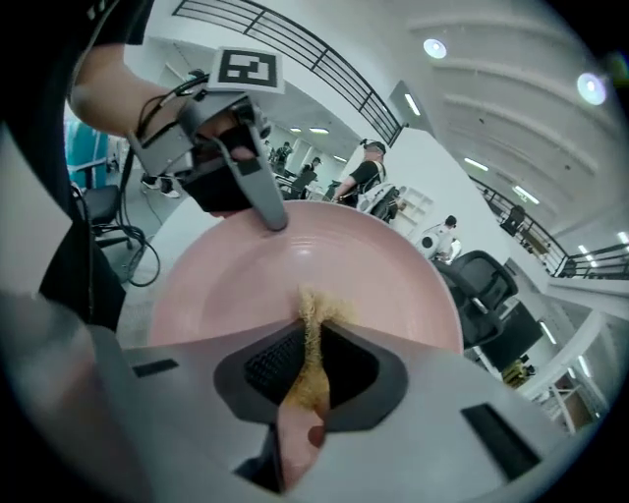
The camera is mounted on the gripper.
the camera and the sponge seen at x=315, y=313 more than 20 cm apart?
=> nope
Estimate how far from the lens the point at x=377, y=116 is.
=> roughly 292 cm
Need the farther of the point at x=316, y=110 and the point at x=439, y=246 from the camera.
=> the point at x=316, y=110
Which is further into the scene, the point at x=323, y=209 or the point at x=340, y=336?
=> the point at x=323, y=209
